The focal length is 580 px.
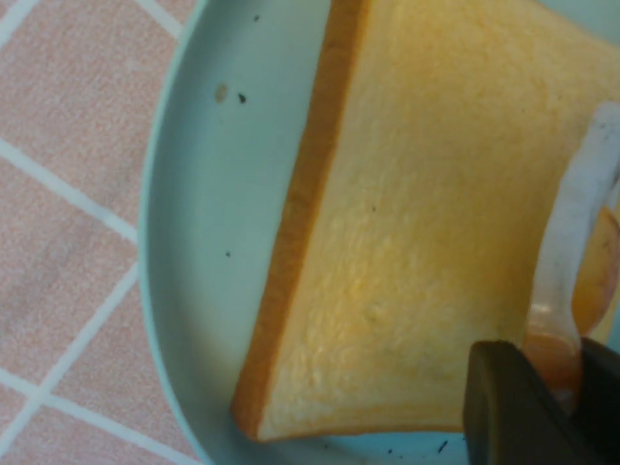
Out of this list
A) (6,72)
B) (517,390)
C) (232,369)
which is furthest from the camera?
(232,369)

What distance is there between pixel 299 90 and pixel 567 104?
6.5cm

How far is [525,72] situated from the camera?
139 millimetres

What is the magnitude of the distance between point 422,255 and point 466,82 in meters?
0.04

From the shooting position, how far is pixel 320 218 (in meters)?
0.13

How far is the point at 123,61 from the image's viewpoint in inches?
5.43

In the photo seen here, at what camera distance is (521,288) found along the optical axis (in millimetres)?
147

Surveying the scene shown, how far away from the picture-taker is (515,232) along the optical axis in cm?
14.5

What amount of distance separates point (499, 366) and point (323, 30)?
0.294ft

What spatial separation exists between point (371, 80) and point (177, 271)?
0.205ft

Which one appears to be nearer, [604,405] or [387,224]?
[604,405]

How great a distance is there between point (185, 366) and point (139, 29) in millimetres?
81

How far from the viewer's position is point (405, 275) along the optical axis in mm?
140

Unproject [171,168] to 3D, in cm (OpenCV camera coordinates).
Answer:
(-3.2, -1.5, 13.3)

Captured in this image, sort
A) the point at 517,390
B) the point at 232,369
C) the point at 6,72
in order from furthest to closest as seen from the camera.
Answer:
the point at 232,369
the point at 6,72
the point at 517,390

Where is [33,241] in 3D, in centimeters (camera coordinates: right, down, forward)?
(-6.5, 0.2, 13.7)

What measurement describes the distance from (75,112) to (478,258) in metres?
0.10

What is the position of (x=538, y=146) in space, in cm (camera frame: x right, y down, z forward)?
(5.5, -2.1, 14.3)

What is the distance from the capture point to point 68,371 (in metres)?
0.15

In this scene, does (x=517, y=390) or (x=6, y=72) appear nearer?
(x=517, y=390)

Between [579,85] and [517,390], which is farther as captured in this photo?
[579,85]

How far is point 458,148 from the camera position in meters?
0.14

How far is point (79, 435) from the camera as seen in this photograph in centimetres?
15.1
